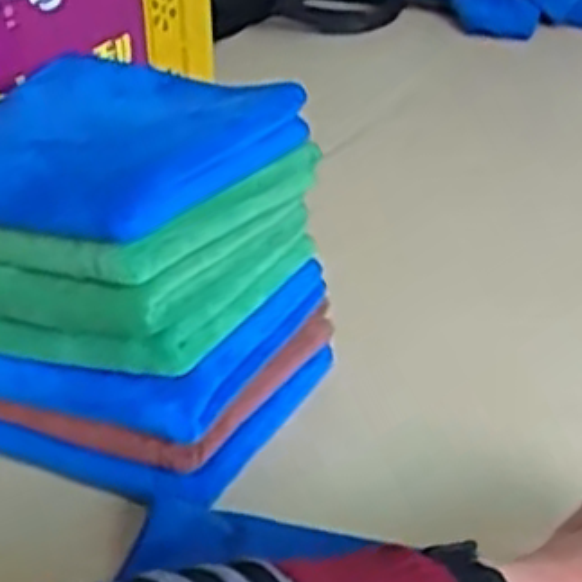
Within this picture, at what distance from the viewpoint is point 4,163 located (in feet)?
1.72

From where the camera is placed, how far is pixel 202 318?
0.55 meters

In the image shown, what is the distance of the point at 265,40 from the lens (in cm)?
124.3

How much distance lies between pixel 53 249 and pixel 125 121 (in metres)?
0.09

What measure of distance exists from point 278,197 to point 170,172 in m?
0.10

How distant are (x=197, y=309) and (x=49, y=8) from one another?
0.26m

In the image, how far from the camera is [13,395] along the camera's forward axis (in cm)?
58.0

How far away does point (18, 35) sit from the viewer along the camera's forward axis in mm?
683

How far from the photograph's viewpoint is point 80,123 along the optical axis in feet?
1.83

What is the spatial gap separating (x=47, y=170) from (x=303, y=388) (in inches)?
8.48

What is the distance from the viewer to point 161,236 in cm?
51.5

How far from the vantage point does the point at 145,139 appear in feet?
1.78

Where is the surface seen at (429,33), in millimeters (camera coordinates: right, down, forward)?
(157, -293, 1272)

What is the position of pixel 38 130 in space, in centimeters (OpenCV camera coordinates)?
(-12.8, -8.1, 55.4)

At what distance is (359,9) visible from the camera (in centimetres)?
135.5

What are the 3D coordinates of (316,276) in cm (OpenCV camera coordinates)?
(1.5, -0.8, 65.4)
